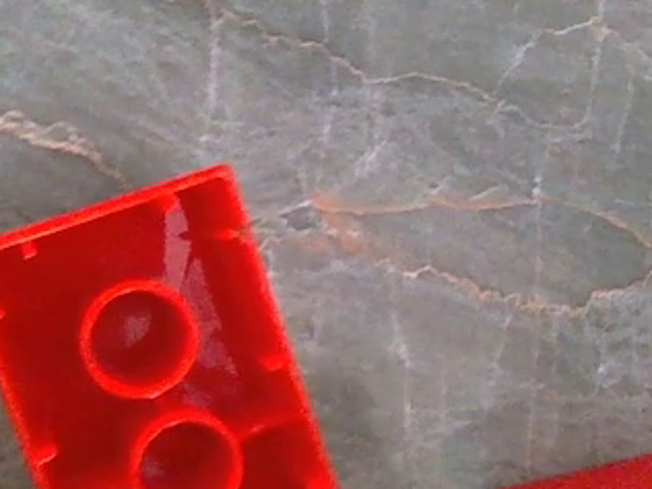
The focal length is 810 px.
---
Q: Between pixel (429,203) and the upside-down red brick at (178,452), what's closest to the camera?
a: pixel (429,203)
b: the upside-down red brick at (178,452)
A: b
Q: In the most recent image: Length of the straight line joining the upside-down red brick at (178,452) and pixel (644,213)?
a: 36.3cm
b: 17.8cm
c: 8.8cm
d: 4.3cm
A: c
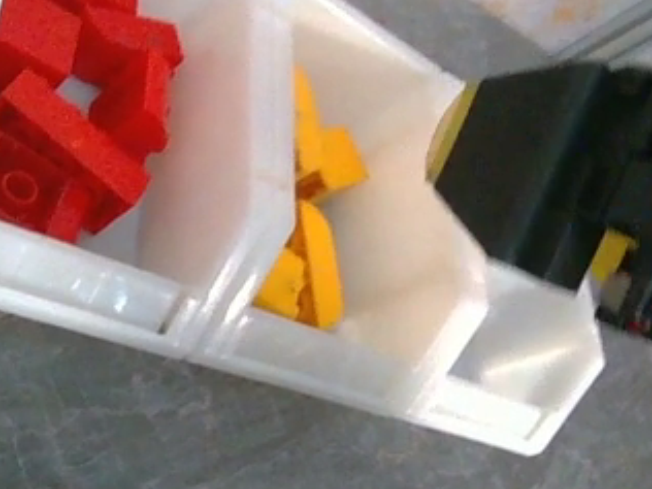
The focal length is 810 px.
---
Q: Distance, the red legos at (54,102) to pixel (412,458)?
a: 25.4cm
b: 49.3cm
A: a
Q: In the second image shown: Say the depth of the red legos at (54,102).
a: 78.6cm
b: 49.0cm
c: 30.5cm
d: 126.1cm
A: c
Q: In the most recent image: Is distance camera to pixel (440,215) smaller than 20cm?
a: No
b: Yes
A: a
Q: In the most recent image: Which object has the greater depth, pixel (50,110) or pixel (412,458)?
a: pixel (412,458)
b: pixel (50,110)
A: a
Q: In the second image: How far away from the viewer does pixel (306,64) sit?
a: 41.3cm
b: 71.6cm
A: a
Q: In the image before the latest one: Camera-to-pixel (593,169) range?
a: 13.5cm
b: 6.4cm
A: a
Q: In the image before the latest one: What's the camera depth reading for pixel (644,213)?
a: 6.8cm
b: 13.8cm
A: b
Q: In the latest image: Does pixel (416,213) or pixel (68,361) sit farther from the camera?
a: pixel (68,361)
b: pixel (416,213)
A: b
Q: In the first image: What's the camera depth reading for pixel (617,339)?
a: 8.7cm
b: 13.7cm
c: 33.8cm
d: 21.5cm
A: b
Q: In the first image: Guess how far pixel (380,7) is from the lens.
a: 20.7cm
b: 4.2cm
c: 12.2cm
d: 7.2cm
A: c
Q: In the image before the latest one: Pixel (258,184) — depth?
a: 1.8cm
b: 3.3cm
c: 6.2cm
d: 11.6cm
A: d
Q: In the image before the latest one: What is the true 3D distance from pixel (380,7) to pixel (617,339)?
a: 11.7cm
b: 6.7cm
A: b
